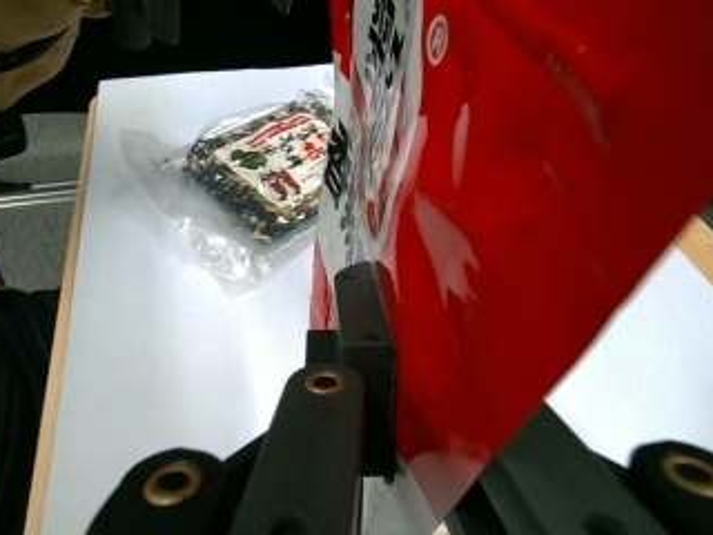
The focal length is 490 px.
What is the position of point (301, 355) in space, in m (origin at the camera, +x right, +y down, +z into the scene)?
(-0.039, 0.061, 0.337)

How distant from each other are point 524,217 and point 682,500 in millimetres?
35

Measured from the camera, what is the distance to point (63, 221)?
4.265 ft

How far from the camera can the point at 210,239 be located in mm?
389

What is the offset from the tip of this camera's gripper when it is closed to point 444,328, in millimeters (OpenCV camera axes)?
(9, 2, -45)

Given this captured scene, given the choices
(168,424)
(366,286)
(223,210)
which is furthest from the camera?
(223,210)

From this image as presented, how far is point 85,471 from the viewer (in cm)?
27.7

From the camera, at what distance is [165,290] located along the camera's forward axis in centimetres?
36.5

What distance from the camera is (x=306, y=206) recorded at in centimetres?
42.1

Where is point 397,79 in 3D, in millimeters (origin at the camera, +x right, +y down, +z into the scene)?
(7, -32, 82)

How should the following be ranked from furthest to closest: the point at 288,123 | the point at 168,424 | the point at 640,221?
the point at 288,123
the point at 168,424
the point at 640,221

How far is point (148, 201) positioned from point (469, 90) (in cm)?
41.9

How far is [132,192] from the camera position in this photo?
1.417 ft

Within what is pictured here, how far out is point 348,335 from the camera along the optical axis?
0.081 m

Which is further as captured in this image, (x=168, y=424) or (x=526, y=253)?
(x=168, y=424)

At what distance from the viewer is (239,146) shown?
0.462m

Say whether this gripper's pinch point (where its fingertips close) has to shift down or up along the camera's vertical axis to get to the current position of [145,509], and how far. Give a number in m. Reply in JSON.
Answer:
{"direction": "down", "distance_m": 0.020}

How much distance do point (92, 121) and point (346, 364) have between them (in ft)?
1.757

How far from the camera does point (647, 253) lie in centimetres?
4.0

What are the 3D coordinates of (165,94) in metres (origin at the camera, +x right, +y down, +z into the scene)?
(-0.216, -0.196, 0.537)

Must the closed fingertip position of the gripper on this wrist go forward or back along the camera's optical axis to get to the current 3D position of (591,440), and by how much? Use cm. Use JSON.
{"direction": "forward", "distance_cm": 20.2}

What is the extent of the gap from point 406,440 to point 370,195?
48 mm

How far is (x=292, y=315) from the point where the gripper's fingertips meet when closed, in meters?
0.251

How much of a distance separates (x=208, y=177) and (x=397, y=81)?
382 millimetres

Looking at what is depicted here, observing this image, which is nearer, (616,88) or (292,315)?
(616,88)

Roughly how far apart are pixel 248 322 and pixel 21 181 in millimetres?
1401

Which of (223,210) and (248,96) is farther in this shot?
(248,96)
